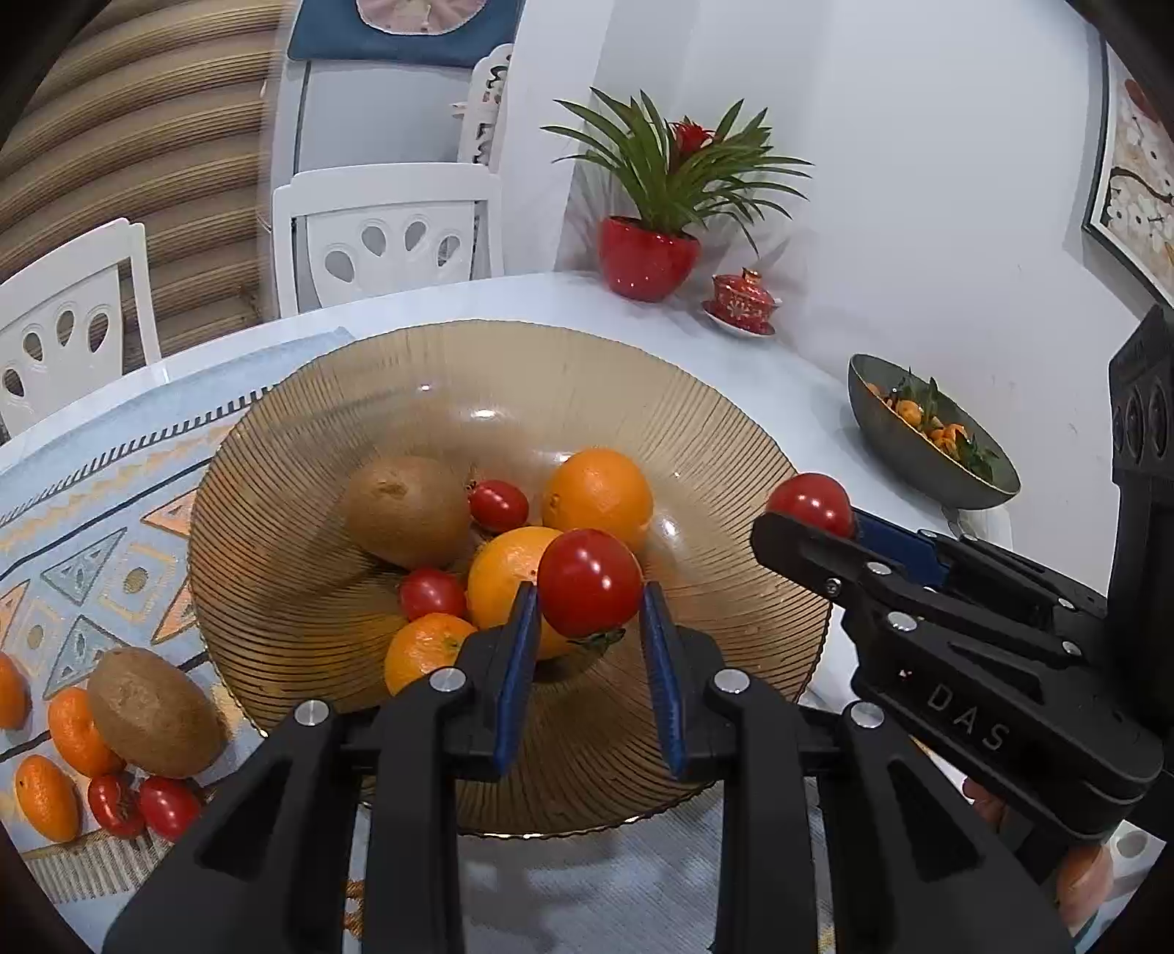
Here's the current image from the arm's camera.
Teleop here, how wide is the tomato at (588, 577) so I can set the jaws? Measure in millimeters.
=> About 26 millimeters
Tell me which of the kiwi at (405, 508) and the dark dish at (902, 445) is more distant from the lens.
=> The dark dish
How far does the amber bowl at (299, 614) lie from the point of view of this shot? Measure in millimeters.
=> About 156 millimeters
